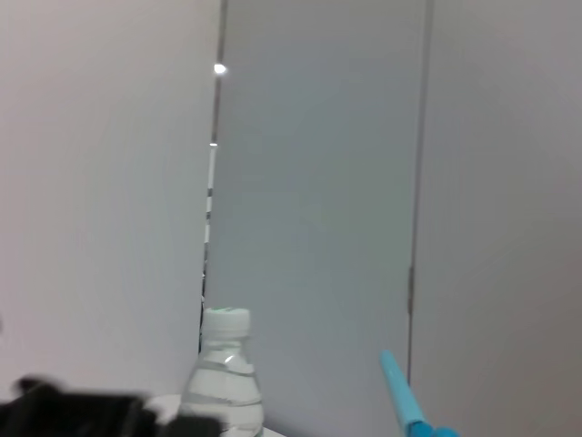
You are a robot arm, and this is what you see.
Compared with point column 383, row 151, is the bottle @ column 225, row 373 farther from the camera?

no

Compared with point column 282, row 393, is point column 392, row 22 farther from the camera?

no

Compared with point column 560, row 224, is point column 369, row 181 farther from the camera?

yes

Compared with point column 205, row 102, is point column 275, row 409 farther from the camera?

no

